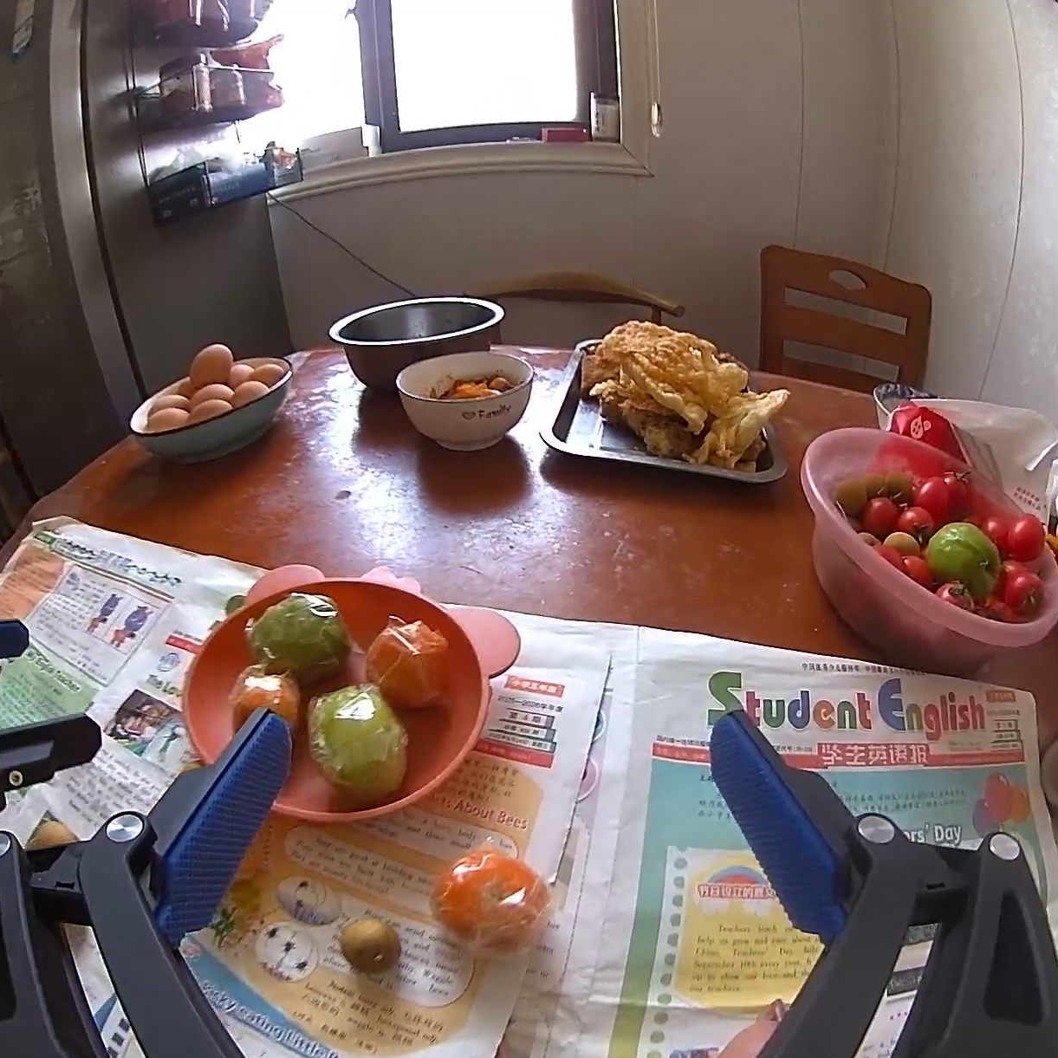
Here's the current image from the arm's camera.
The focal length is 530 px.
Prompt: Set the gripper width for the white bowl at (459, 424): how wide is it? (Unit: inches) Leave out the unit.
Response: 4.0

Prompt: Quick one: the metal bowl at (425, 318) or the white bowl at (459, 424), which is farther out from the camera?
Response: metal bowl

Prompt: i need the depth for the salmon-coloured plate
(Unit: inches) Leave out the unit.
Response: 9.9

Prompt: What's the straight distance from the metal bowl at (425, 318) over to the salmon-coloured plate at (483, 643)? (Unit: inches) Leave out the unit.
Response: 19.3

